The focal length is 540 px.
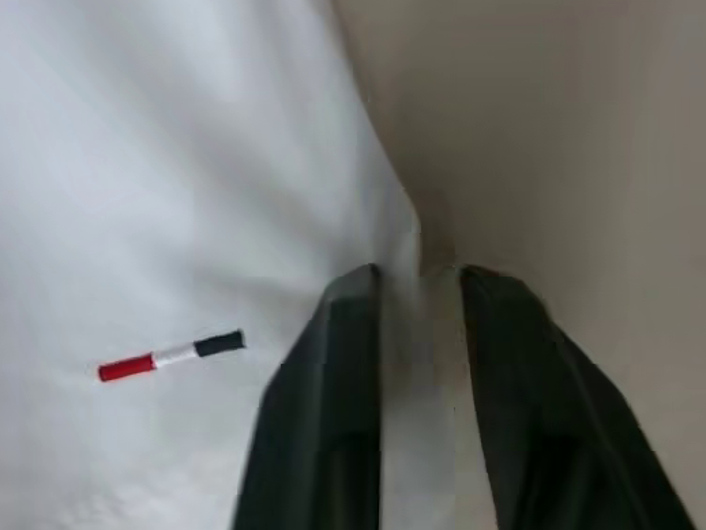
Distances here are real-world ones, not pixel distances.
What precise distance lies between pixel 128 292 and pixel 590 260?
0.088m

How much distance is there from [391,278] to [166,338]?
0.043 metres

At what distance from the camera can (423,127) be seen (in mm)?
101

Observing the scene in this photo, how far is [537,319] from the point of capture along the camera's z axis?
0.076 m

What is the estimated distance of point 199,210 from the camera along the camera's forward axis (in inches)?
3.77

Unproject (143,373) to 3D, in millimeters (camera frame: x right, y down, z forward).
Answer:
(-40, 21, 103)

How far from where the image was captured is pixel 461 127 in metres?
0.101

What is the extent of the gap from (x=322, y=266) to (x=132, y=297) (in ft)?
0.120

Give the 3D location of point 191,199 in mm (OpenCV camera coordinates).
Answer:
(-29, -12, 97)

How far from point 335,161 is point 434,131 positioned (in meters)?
0.023

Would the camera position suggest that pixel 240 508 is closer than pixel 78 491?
Yes

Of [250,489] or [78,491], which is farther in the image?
[78,491]

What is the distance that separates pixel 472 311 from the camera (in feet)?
0.284

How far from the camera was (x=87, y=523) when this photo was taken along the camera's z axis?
0.104m

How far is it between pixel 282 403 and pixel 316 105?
0.049 metres

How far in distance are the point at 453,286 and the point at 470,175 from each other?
0.023 m

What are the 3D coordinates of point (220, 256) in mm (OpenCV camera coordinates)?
(-23, -2, 96)

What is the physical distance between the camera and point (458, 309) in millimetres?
96

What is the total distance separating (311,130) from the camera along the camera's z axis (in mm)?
90

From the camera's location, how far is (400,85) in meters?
0.100

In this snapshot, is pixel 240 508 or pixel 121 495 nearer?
pixel 240 508
